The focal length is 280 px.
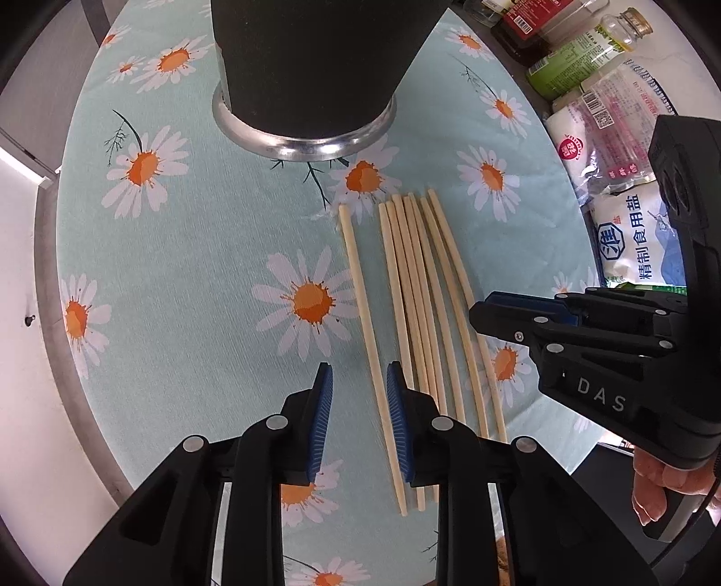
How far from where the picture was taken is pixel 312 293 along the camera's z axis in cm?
13.8

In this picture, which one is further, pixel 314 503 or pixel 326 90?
pixel 314 503

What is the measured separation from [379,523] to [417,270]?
0.17m

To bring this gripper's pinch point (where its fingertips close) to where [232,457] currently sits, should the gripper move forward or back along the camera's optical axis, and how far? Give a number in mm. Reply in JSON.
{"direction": "back", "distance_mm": 65}

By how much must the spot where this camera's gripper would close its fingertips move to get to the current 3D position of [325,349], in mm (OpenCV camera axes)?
(-19, -11, 8)

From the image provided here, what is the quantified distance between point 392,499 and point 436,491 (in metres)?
0.03

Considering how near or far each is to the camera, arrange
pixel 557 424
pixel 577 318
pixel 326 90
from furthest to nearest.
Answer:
1. pixel 557 424
2. pixel 577 318
3. pixel 326 90

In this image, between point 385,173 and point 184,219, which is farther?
point 385,173

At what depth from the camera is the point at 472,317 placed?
0.500 ft

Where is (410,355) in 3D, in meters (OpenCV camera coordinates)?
(0.027, 0.030, 0.151)

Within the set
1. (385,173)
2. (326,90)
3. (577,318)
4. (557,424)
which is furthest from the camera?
(557,424)

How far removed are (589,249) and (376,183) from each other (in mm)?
226

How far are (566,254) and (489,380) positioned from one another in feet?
0.45

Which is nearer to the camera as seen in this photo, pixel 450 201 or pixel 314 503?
pixel 314 503

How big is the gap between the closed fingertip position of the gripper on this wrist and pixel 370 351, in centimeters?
1.7

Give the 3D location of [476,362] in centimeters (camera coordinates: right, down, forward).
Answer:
(7.3, 3.8, 16.3)

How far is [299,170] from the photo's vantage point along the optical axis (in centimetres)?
13.9

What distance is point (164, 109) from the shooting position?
0.12 m

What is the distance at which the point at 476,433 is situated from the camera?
6.36 inches

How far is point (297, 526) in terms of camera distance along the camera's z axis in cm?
12.7

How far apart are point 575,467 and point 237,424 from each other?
1.110 feet

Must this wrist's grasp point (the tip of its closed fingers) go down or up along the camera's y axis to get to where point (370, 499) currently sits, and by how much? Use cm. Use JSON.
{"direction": "down", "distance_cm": 8.7}

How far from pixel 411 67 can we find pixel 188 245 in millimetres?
213

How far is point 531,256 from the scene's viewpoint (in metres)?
0.18

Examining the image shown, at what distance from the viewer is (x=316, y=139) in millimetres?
133

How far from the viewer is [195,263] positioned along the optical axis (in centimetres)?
12.2

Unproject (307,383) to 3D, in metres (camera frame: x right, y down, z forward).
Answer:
(-0.028, 0.041, 0.135)
